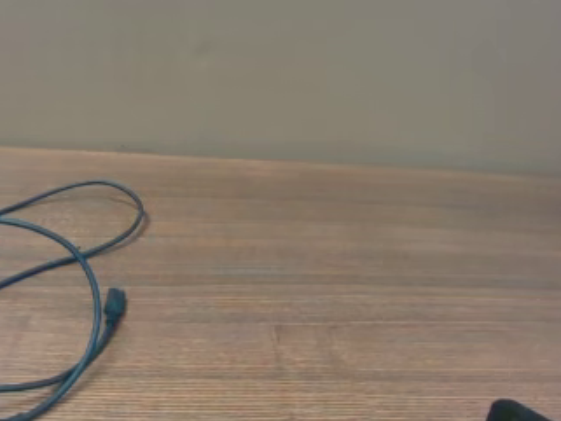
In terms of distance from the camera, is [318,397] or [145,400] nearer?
[145,400]

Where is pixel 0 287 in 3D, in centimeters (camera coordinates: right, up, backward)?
(-19.7, -5.4, -37.8)

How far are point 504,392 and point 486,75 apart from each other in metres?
0.39

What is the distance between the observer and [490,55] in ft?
2.08

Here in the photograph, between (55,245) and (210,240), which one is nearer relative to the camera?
(55,245)

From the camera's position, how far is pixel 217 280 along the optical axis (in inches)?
16.63

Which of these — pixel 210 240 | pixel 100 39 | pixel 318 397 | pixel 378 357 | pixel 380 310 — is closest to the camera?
pixel 318 397

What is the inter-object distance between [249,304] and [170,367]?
8.4cm

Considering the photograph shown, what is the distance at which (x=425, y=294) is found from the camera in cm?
44.7

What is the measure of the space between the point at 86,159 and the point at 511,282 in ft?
1.36

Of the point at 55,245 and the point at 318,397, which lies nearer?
the point at 318,397

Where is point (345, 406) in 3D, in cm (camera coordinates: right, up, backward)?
(3.7, -11.4, -33.3)

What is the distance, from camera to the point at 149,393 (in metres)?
0.32

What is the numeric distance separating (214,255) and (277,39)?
25.5 cm

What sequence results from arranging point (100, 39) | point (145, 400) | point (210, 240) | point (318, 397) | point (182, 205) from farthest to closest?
1. point (100, 39)
2. point (182, 205)
3. point (210, 240)
4. point (318, 397)
5. point (145, 400)

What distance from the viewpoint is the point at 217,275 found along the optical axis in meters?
0.43

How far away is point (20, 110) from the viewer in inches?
22.67

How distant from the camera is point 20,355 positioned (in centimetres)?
32.5

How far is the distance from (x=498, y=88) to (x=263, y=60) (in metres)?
0.26

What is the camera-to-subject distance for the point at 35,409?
0.29m

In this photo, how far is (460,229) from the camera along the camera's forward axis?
0.55 m

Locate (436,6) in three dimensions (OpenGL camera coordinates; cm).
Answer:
(15.5, 20.6, -59.7)

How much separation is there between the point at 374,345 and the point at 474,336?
76 millimetres
